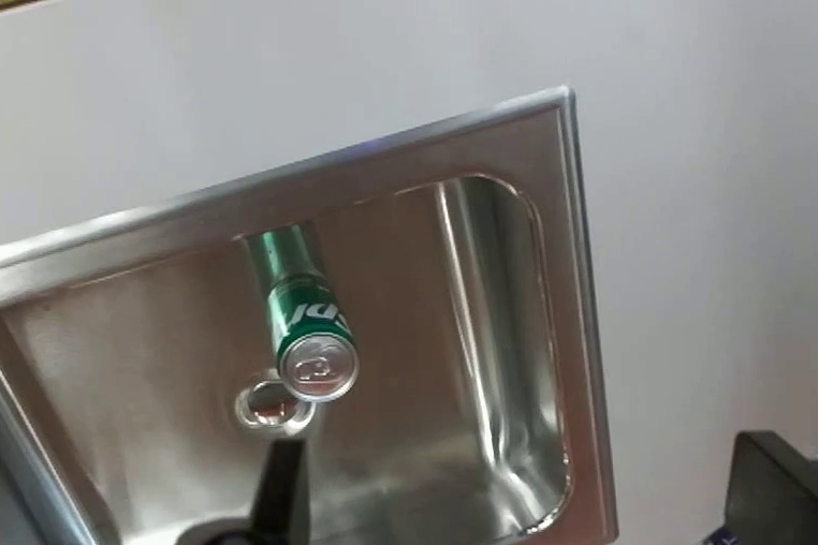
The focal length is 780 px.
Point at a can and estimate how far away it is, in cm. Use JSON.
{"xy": [308, 328], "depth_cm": 52.2}
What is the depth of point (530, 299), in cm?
55.3
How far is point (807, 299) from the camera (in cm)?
57.0
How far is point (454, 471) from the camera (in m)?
0.69
